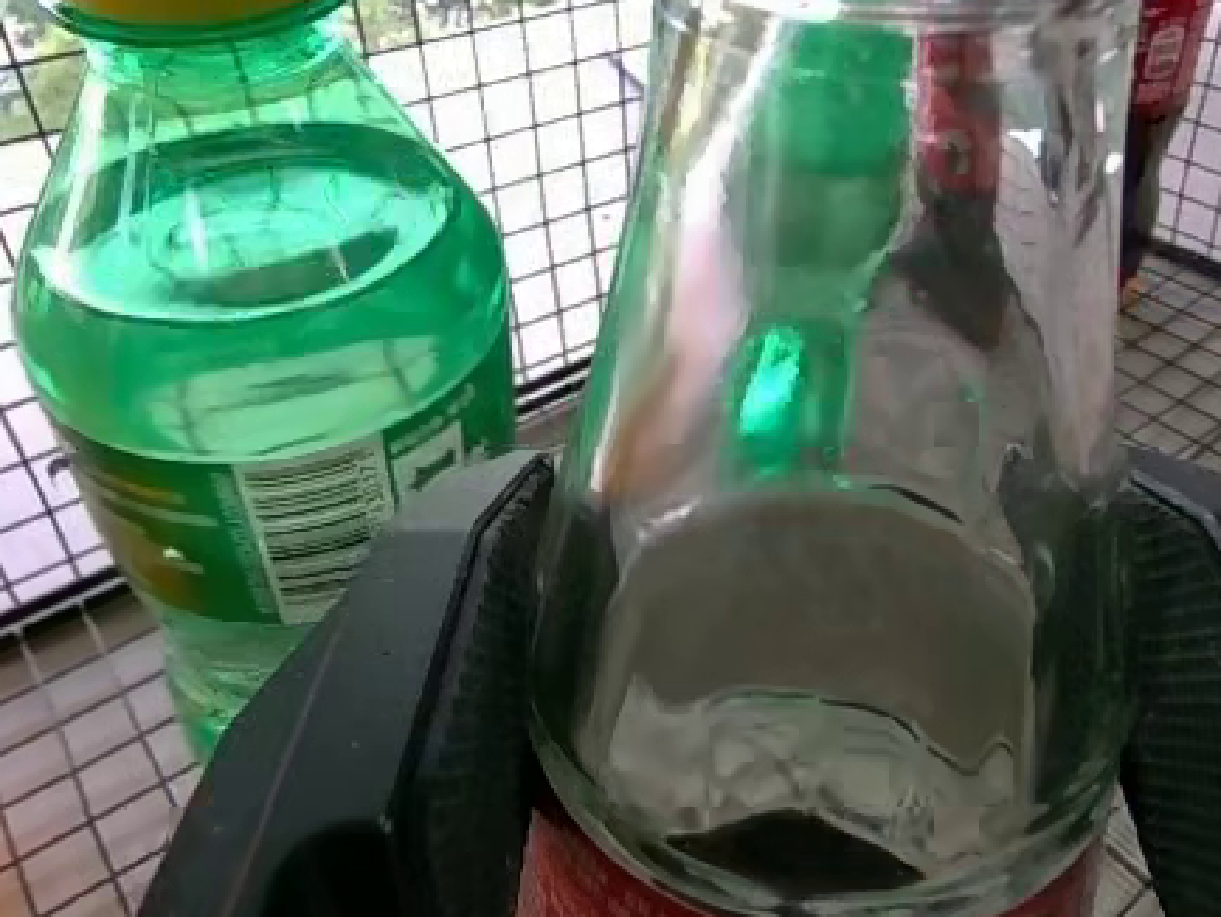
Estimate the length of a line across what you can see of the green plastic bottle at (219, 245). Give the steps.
Physical size ≈ 5.4 cm
Edges: (19, 337), (433, 148)
Apparent size = √((433 - 19)² + (337 - 148)²) = 455 px
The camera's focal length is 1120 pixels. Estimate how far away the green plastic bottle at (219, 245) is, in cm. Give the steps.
Depth = focal length × physical size / apparent size = 1120 × 5.4 / 455 = 13.3 cm
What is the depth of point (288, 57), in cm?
12.4
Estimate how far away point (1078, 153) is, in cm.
7.3
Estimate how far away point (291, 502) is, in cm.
13.0
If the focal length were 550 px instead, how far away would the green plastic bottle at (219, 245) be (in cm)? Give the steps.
Depth = focal length × physical size / apparent size = 550 × 5.4 / 455 = 6.5 cm
